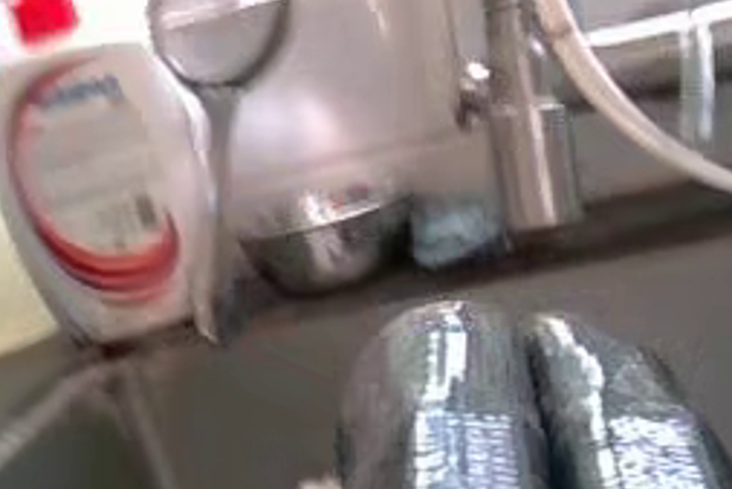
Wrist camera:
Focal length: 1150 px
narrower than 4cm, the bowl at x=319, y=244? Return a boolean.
False
